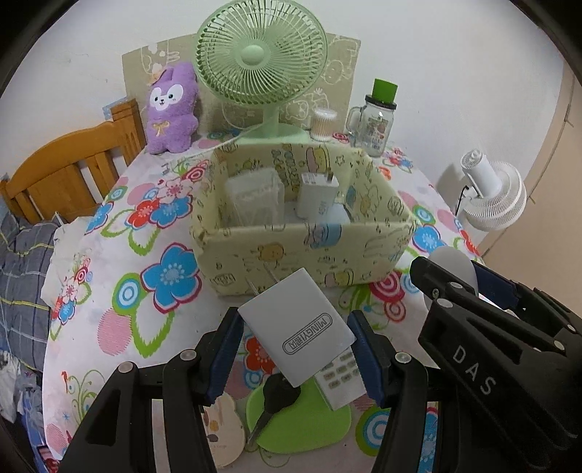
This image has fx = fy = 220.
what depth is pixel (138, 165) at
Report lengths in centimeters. 39.4
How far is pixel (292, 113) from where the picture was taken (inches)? 19.7
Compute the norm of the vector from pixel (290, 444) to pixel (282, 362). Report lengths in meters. 0.125
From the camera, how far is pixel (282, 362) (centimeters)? 9.0
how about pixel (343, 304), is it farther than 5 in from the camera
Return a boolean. true
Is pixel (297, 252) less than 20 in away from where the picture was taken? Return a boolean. true
